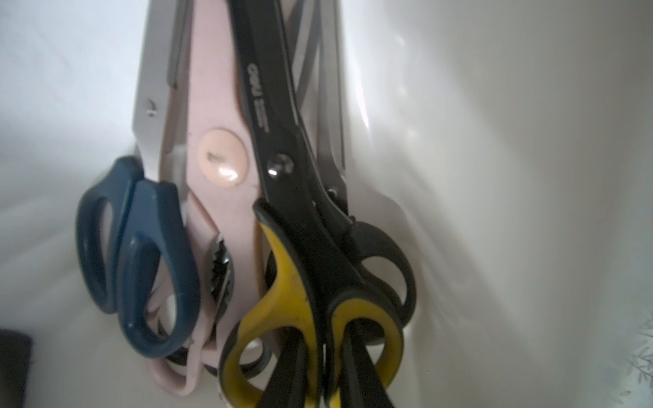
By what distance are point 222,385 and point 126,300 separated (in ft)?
0.174

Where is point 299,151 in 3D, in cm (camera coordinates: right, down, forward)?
(-0.8, -1.6, 7.5)

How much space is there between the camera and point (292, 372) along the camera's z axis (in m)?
0.065

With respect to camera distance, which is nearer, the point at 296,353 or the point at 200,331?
the point at 296,353

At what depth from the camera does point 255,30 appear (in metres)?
0.066

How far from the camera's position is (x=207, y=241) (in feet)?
0.291

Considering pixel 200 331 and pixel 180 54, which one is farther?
pixel 200 331

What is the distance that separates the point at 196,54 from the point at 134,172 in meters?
0.049

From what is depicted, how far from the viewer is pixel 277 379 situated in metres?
0.063

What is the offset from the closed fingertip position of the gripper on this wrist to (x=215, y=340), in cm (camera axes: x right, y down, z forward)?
(-5.0, 0.8, 1.0)

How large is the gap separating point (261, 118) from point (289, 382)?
0.072 meters

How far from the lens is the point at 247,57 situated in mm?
68

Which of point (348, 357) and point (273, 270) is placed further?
point (273, 270)

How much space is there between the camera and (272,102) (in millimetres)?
71

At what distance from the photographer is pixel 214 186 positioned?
0.082 meters

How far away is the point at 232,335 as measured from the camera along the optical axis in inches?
3.39

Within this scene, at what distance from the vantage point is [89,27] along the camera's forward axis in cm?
7.9

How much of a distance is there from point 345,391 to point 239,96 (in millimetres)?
84

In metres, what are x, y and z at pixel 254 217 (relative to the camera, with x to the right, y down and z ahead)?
(-0.024, 0.005, 0.082)

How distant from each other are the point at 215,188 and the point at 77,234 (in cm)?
7.4

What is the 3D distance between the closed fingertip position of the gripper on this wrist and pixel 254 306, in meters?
0.032

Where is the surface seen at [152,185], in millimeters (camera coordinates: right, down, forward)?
(-63, -6, 85)

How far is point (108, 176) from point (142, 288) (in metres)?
0.046
